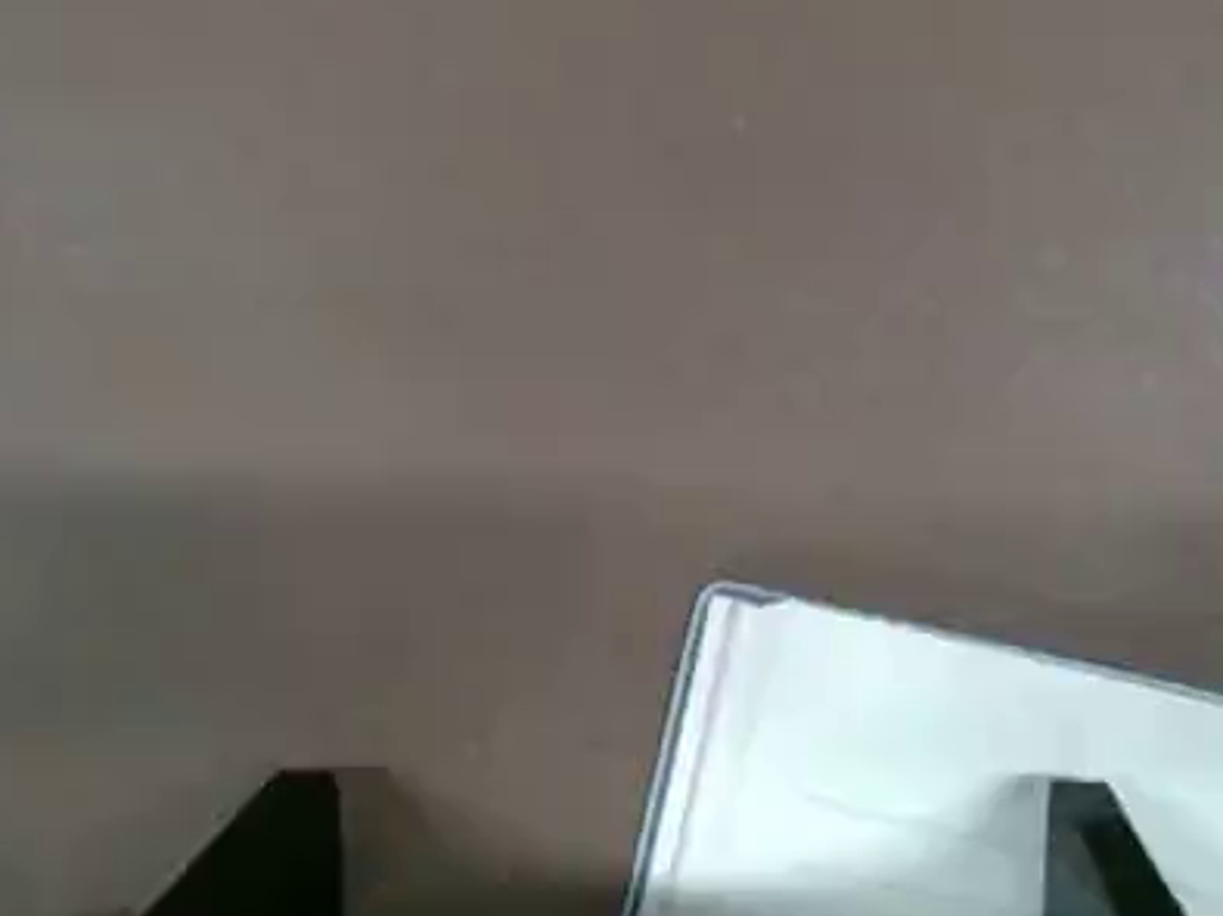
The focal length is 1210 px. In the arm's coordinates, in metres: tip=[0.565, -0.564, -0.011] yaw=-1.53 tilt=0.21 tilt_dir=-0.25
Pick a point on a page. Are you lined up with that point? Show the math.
Page: at (883, 818)
Where the gripper would land: (699, 792)
Gap right in the picture ≈ 0.022 m
Gap up in the picture ≈ 0.001 m
Picture right, in the arm's axes = (cos(yaw), sin(yaw)) = (cos(-1.53), sin(-1.53)) = (0.041, -0.999)
Picture up, in the arm's axes = (-sin(yaw), cos(yaw)) = (0.999, 0.041)
Move = gap right × picture right + gap up × picture up = 0.022 × (0.041, -0.999) + 0.001 × (0.999, 0.041) = (0.002, -0.022) m
Goal = tip + move = (0.565, -0.564) + (0.002, -0.022) = (0.567, -0.586) m
Distance to move = √(0.002² + (-0.022)²) = 0.022 m
Lined up (within 0.02 m)? 0.022 ≥ 0.02, so no
